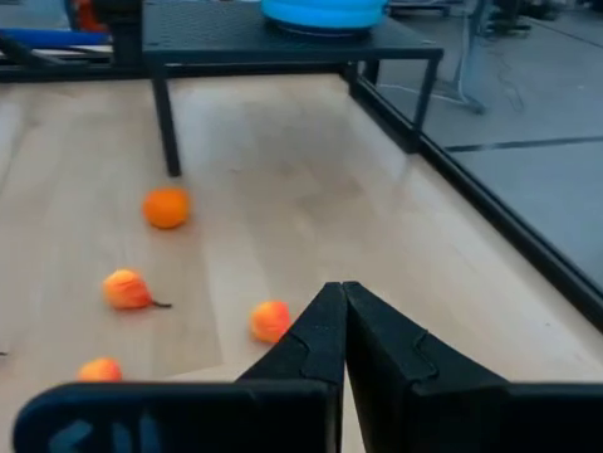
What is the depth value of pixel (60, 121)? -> That's 54 cm.
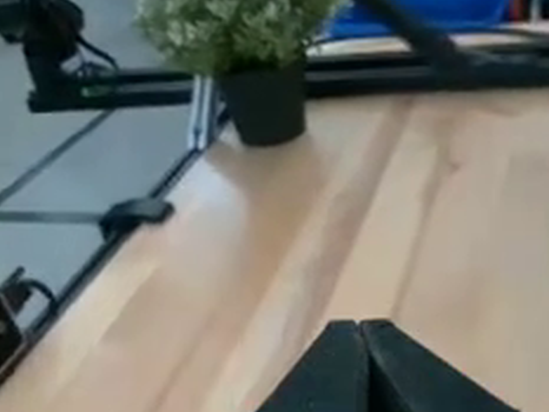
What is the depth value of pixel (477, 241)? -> That's 51 cm.
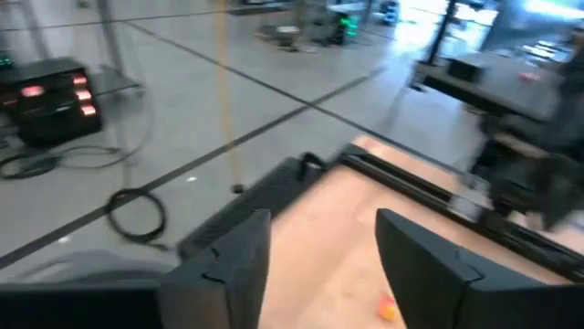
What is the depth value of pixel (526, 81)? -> That's 105 cm.
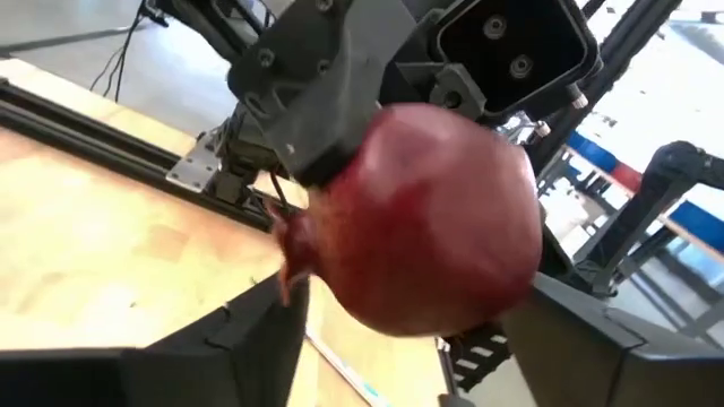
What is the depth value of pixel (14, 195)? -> That's 39 cm.
